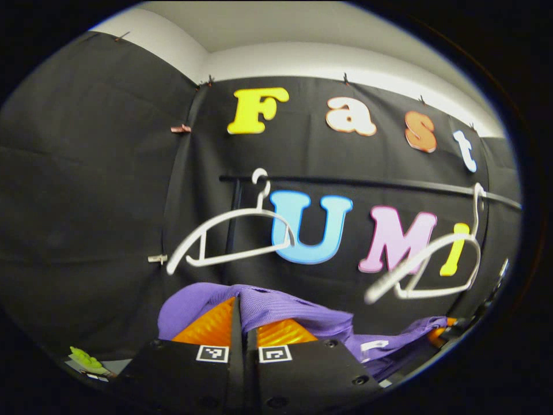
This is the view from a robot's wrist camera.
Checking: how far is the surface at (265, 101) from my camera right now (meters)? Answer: Estimated at 0.819 meters.
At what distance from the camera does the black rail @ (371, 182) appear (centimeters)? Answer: Estimated at 26.0 centimeters.
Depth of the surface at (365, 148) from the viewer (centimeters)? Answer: Around 69.6 centimeters.
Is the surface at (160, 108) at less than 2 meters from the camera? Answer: Yes.
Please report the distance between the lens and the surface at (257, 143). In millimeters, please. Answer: It's roughly 792 millimeters from the lens.
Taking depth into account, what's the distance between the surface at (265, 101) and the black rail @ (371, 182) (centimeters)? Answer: Somewhere around 82.9 centimeters.
